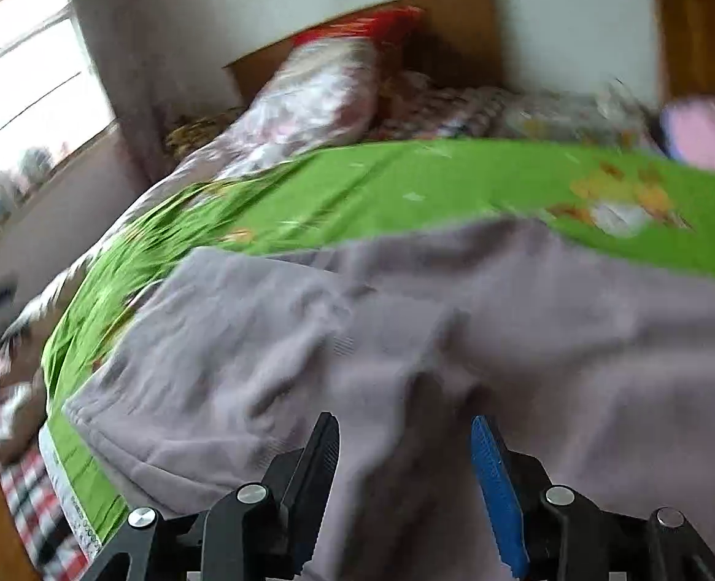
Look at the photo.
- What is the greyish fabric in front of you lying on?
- a bright green bed cover
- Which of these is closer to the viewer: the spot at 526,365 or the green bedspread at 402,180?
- The spot at 526,365.
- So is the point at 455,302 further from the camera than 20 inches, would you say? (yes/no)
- No.
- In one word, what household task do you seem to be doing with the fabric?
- folding
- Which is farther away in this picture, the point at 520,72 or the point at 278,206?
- The point at 520,72.
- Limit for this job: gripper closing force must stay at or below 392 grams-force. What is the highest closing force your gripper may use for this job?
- My gripper may use at most 392 grams-force.
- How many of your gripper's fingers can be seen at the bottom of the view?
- two fingers
